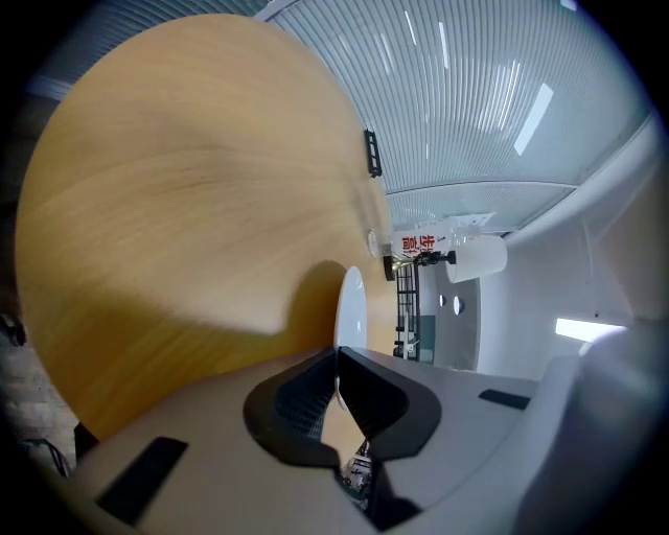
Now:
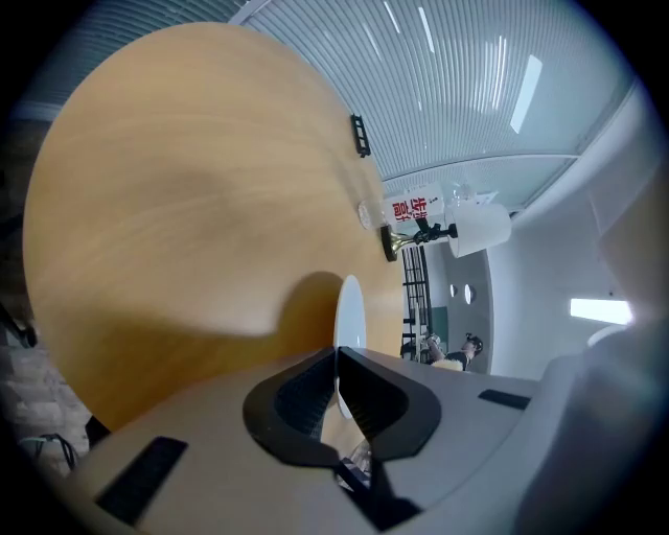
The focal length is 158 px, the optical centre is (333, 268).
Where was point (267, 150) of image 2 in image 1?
[300, 197]
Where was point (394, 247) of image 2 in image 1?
[394, 267]
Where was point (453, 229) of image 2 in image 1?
[452, 255]
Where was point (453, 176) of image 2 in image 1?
[453, 195]
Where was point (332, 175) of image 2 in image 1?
[350, 207]
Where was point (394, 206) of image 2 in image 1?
[404, 240]
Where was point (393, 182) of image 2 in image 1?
[395, 196]
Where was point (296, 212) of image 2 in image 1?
[324, 262]
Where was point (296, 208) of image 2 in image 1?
[324, 257]
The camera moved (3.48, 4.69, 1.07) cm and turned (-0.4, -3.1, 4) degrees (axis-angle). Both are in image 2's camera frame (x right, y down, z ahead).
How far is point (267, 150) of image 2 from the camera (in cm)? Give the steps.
Match in image 1: (300, 197)
Lens distortion: too large to triangulate
Estimated depth: about 11.9 cm
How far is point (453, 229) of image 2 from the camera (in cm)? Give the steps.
Match in image 1: (452, 255)
Lens distortion: too large to triangulate
Estimated depth: about 38.6 cm
